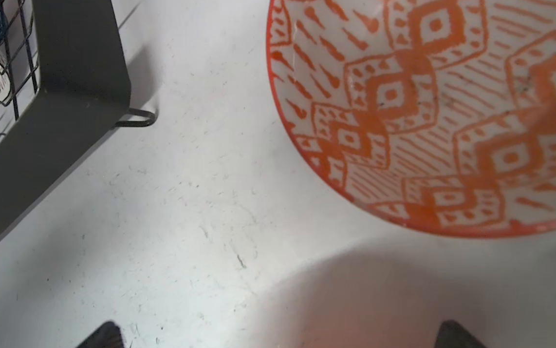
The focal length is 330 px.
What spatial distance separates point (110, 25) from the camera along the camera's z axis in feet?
0.69

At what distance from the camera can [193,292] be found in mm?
211

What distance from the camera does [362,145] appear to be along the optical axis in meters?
0.12

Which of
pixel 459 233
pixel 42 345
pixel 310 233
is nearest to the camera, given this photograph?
pixel 459 233

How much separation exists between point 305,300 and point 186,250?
87 millimetres

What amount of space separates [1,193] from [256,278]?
205 millimetres

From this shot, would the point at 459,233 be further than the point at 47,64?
No

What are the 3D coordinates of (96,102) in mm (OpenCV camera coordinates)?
(-106, -40, 189)

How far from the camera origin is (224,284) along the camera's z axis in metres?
0.20

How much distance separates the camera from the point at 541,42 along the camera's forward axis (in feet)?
0.35

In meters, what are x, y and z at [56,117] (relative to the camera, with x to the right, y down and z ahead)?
(-0.126, -0.031, 0.186)

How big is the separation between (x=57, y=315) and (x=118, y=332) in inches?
10.35

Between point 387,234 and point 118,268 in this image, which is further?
point 118,268

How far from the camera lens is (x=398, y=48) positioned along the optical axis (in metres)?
0.13

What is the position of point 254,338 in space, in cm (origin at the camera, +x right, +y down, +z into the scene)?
(-1.3, 8.4, 18.5)

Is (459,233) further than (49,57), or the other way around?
(49,57)

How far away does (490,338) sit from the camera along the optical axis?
127mm

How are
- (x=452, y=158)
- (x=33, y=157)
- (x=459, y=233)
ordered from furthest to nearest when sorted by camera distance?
(x=33, y=157), (x=452, y=158), (x=459, y=233)

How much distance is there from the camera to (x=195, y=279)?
0.21 m

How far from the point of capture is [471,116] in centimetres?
11.9

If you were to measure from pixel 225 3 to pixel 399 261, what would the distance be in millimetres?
169

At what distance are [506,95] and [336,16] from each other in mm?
68

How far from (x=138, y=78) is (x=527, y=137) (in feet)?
0.79
